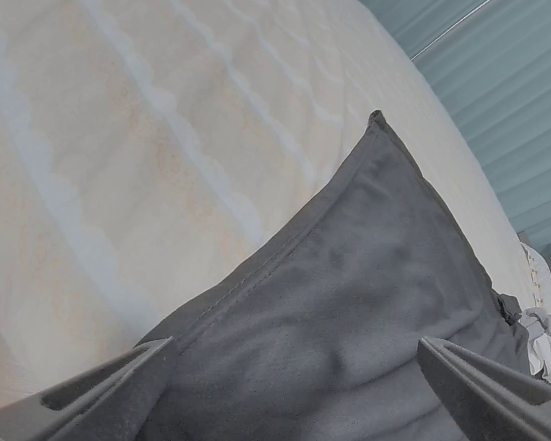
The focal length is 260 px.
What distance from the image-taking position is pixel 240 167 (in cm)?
16.2

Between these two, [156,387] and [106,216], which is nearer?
[156,387]

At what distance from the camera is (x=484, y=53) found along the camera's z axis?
1002mm

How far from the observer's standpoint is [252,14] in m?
0.256

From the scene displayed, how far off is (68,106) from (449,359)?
0.195 meters

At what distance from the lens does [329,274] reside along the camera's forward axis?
0.531ft

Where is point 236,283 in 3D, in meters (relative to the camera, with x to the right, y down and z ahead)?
(-0.020, 0.032, 0.130)

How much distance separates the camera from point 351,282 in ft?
0.557

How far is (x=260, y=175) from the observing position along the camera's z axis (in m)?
0.170

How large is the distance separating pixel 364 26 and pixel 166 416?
94.3 centimetres

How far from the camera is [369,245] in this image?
0.199 m

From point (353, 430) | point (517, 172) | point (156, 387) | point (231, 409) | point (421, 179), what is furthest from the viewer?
point (517, 172)

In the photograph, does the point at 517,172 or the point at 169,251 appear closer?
the point at 169,251

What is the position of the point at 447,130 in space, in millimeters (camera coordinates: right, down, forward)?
(583, -307, 759)

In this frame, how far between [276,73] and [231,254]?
183 millimetres

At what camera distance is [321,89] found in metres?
0.271

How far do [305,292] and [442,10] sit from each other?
5.617ft

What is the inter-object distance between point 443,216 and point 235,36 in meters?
0.352

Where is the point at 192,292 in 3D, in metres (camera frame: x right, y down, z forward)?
(-0.038, 0.033, 0.117)

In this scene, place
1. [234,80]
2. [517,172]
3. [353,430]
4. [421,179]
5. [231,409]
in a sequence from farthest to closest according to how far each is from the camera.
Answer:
[517,172], [421,179], [234,80], [353,430], [231,409]

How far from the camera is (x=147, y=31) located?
0.509 feet

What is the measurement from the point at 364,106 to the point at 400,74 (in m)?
0.465

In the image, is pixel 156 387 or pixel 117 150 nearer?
pixel 156 387
